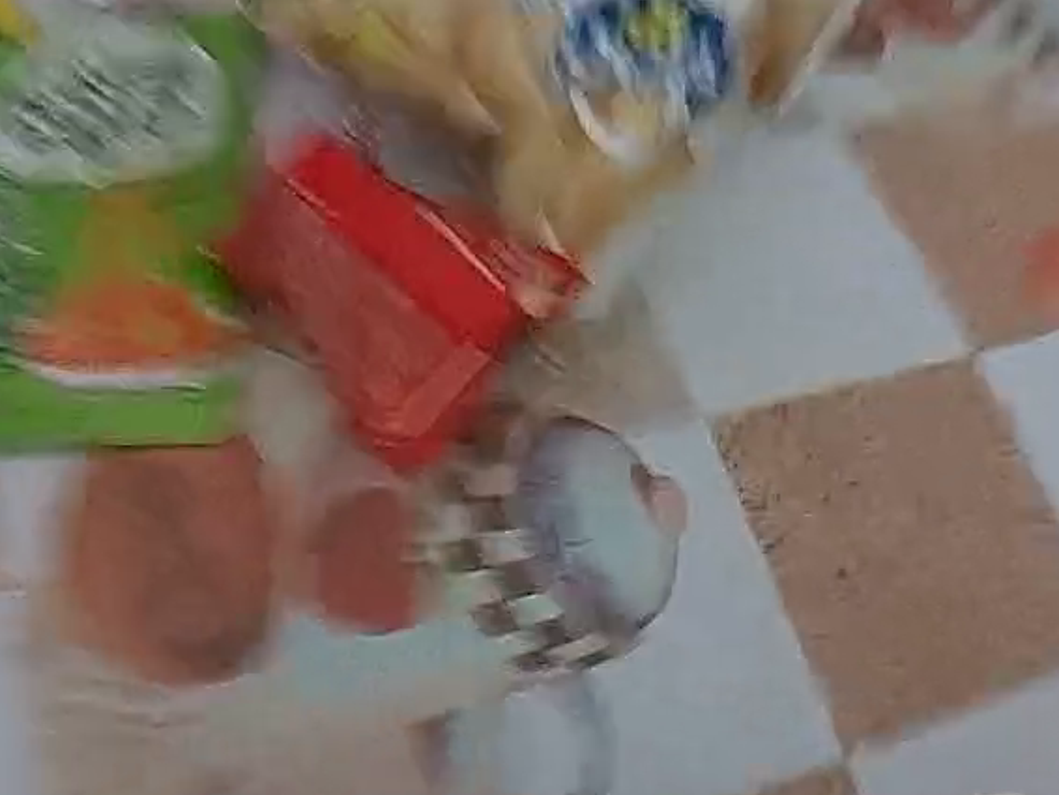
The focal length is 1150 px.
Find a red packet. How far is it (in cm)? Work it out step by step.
Pixel: (406, 300)
Edge pixels: (262, 183), (492, 375)
Span in the image = √((492 - 262)² + (375 - 183)²) = 300 px
True span ≈ 5.4 cm
Distance = focal length × true span / span in the image = 1150 × 5.4 / 300 = 20.7 cm
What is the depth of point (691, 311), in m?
0.221
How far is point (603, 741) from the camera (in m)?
0.181
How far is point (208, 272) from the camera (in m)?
0.219
